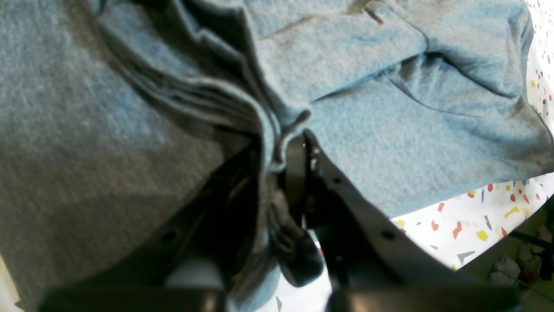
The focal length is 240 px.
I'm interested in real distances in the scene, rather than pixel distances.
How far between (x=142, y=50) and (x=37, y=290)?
0.125 m

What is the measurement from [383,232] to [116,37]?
13.2 centimetres

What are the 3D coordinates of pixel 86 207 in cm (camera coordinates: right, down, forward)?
(-8.9, 2.3, 10.6)

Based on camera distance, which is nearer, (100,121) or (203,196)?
(203,196)

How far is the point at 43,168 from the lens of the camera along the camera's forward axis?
0.109m

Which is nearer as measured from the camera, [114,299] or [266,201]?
[114,299]

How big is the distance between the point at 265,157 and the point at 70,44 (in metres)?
0.104

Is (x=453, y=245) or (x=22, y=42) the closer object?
(x=22, y=42)

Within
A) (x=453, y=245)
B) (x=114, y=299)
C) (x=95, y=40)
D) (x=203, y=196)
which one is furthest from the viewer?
(x=453, y=245)

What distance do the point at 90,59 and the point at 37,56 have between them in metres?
0.029

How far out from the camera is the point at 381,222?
0.068 meters

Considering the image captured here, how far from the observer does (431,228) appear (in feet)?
0.724

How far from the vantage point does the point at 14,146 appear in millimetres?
105

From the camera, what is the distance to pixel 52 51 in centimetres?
10.8

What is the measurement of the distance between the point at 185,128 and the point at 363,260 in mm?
98

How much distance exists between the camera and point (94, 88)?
0.104m

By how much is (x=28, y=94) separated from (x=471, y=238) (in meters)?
0.358

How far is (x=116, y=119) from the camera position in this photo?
0.353ft

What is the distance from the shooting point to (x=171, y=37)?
111 millimetres

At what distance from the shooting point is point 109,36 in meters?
0.104

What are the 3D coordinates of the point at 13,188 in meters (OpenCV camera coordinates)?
(-0.124, 0.014, 0.106)

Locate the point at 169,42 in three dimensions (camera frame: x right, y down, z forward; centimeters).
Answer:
(-5.3, -5.5, 11.1)

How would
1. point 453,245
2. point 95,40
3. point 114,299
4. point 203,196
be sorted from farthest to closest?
point 453,245, point 95,40, point 203,196, point 114,299
